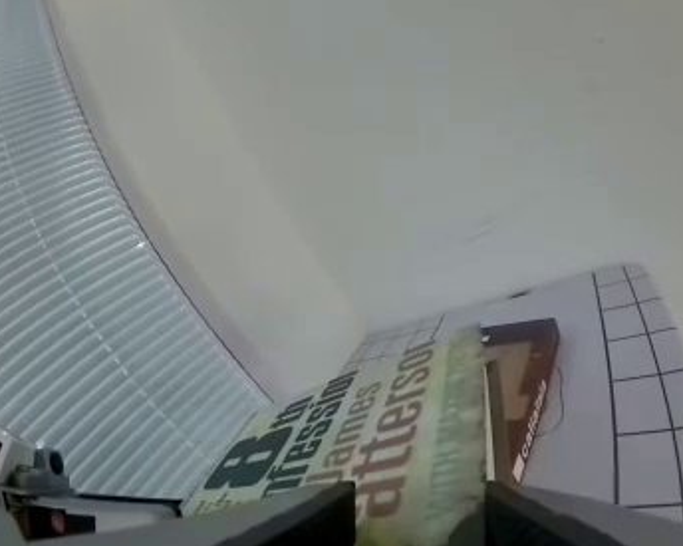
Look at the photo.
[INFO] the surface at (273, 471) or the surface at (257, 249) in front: the surface at (273, 471)
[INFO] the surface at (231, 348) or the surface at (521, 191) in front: the surface at (521, 191)
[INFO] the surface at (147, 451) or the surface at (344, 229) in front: the surface at (147, 451)
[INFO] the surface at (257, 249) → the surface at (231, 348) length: 22 cm
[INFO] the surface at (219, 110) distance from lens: 71 cm
